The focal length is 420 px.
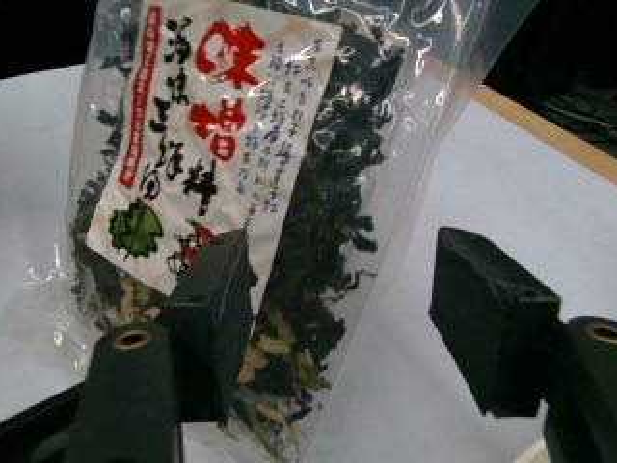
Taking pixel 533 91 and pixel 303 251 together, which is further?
pixel 533 91

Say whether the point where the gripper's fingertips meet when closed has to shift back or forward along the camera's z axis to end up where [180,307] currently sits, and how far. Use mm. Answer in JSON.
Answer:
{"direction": "back", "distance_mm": 42}

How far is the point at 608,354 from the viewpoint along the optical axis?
0.202 feet

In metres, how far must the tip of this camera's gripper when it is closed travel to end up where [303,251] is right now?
0.04

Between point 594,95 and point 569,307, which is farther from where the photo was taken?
point 594,95

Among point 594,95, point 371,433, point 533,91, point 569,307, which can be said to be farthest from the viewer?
point 594,95

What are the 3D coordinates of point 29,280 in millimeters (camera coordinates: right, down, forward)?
(-188, 33, 280)

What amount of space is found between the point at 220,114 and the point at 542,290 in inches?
5.07

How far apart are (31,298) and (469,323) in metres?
0.28

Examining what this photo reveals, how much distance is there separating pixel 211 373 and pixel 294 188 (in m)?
0.09

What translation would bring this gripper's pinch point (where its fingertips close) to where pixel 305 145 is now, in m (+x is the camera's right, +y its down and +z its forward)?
(-0.010, -0.039, 0.037)

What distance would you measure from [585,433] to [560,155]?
16.17 inches

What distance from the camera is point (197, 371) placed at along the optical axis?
72mm

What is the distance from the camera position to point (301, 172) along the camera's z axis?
0.15 meters

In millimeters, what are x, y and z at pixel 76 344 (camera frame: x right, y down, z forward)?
(-141, 68, 251)

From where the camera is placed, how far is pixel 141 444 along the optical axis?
4.7 cm

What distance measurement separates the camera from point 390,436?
22.1 centimetres

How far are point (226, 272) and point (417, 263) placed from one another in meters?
0.24

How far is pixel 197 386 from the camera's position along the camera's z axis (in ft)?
0.24

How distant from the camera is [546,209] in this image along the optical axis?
0.35 m

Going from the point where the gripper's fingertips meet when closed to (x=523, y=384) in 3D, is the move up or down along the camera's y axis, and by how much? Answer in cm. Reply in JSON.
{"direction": "down", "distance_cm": 1.9}

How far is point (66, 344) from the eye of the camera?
251mm

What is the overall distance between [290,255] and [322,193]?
0.03 meters

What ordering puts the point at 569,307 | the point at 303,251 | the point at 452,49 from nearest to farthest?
the point at 452,49, the point at 303,251, the point at 569,307

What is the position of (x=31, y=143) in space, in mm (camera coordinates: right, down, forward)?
(-251, -79, 376)

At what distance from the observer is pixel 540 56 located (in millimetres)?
1486

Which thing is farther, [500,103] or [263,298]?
[500,103]
